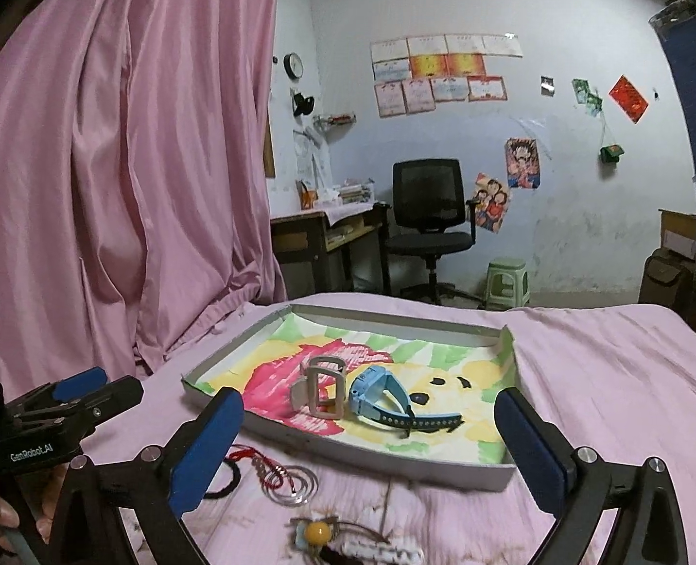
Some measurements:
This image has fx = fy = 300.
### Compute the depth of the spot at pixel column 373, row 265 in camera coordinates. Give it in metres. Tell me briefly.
About 2.26 meters.

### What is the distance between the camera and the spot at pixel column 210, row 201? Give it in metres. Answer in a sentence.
It's about 0.88 meters away.

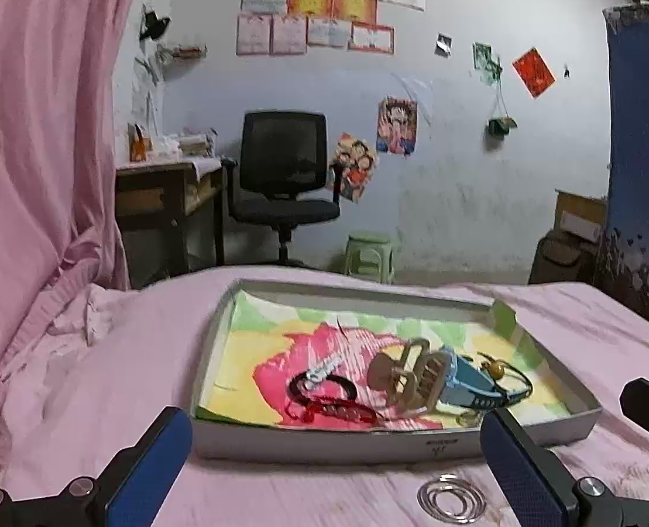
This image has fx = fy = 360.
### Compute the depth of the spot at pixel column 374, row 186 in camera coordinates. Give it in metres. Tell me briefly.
About 2.20 meters.

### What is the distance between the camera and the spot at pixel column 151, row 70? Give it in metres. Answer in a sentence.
It's about 1.54 meters away.

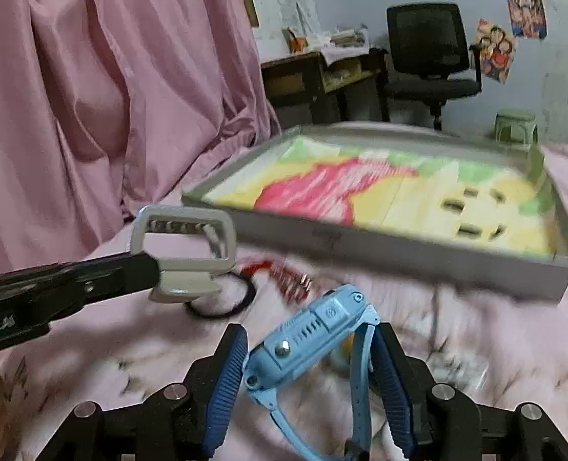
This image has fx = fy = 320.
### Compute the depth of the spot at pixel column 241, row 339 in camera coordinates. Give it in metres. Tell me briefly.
About 0.11 meters.

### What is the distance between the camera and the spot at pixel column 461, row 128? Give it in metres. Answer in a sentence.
It's about 1.77 meters away.

